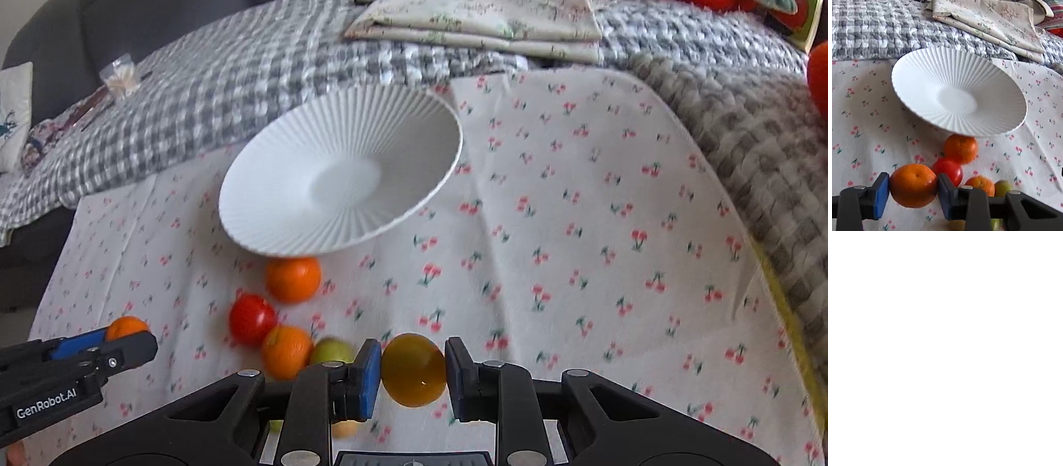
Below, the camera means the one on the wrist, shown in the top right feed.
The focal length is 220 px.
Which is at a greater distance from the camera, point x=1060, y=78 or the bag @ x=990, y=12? The bag @ x=990, y=12 is further.
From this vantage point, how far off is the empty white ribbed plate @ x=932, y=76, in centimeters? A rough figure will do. Approximately 37 cm.
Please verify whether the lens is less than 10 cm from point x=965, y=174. No.
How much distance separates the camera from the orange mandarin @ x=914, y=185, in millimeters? I'd say 132 mm.
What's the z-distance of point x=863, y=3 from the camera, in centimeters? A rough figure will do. Roughly 44 cm.
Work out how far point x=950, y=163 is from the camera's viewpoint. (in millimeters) Depth: 239 mm.
